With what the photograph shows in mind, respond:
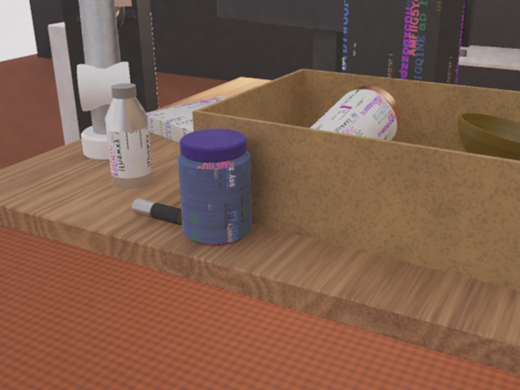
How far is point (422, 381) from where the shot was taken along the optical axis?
152.7 cm

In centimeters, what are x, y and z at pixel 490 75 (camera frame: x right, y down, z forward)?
(133.6, -69.5, 362.0)

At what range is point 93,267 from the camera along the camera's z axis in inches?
81.65

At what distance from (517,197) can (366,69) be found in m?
0.448

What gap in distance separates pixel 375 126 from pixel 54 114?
3.447 meters

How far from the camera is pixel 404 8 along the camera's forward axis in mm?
861

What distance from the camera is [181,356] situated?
5.358ft

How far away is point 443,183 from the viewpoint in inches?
22.33

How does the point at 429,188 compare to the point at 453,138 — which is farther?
the point at 453,138

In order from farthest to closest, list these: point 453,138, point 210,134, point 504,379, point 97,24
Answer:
point 504,379 → point 97,24 → point 453,138 → point 210,134

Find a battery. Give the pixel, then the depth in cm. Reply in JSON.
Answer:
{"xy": [158, 211], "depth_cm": 70.5}

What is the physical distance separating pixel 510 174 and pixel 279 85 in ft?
1.249

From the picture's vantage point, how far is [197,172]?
619 mm

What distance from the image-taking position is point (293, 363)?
62.91 inches

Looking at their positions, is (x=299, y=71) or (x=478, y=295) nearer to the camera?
(x=478, y=295)

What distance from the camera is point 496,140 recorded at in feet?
2.101

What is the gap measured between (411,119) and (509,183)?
1.012 ft

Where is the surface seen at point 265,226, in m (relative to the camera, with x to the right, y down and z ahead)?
(0.006, 0.035, 0.694)
